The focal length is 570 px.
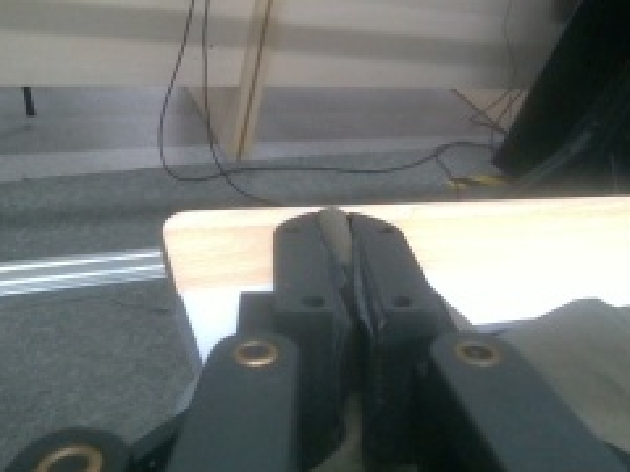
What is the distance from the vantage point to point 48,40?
3.842 feet

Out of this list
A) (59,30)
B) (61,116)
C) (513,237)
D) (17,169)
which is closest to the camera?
(513,237)

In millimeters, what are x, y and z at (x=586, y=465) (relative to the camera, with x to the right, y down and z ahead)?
(26, 22, 56)

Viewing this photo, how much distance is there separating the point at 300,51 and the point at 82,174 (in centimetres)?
65.1

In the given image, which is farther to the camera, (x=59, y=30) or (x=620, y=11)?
(x=620, y=11)

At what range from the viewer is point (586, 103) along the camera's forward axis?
5.170 ft

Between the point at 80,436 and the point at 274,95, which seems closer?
the point at 80,436

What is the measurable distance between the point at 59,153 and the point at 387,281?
4.996ft

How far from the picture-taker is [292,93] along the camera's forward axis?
6.656ft

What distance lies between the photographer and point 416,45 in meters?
1.65

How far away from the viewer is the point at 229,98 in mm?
1528

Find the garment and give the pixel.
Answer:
(332, 226)

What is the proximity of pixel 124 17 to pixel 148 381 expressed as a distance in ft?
2.55

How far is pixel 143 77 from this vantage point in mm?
1318

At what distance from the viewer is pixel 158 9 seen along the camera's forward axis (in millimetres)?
1232

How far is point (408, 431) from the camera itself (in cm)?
8.4

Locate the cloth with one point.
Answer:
(628, 357)

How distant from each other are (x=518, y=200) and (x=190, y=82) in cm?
102.1

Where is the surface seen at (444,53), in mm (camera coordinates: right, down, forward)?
(384, -545, 1718)
